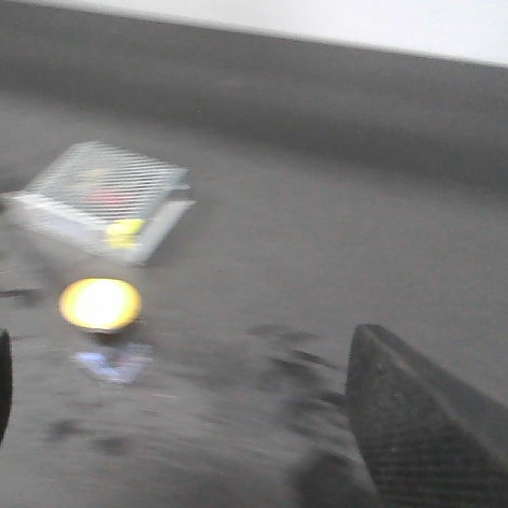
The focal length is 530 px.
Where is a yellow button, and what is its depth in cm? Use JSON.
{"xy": [94, 304], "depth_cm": 34.3}
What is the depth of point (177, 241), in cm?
48.7
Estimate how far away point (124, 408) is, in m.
0.372
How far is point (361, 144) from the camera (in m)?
0.591
